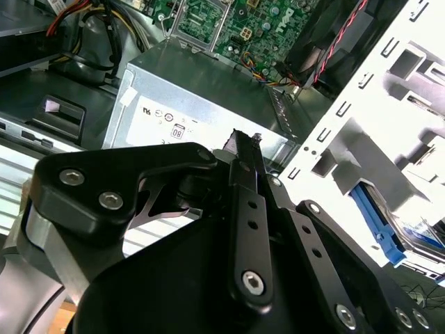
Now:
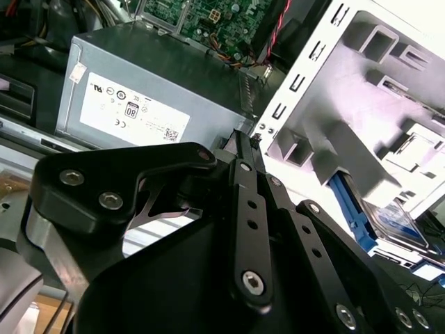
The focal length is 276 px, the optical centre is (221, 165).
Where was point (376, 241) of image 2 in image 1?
[404, 253]
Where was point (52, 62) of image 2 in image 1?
[81, 76]
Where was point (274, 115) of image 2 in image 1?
[318, 139]
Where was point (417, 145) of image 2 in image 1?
[437, 156]
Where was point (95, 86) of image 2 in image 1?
[144, 109]
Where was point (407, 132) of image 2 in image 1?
[428, 144]
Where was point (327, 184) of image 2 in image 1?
[349, 195]
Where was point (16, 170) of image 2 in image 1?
hidden
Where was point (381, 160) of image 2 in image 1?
[401, 171]
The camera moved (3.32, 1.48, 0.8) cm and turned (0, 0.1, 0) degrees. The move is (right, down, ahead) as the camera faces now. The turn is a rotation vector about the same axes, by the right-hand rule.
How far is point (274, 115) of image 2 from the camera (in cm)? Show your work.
Match in image 1: (318, 139)
Lens distortion: small
Without the rotation = (318, 139) rotated by (0, -0.1, 0) degrees = (317, 139)
Disparity in x = 317 - 274 = 43 px
Pixels from centre = 317 - 221 = 96 px
Depth = (focal length · move right - pixels from centre · move ahead) / disparity = (276 · 3.32 - 96 · 0.8) / 43 = (916.32 - 76.8) / 43 = 839.52 / 43 = 19.5 cm
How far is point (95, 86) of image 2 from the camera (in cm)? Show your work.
Match in image 1: (144, 109)
Lens distortion: small
Without the rotation = (144, 109) rotated by (0, -0.1, 0) degrees = (143, 109)
Disparity in x = 143 - 95 = 48 px
Pixels from centre = 143 - 221 = -78 px
Depth = (focal length · move right - pixels from centre · move ahead) / disparity = (276 · 3.32 - (-78) · 0.8) / 48 = (916.32 - (-62.4)) / 48 = 978.72 / 48 = 20.4 cm
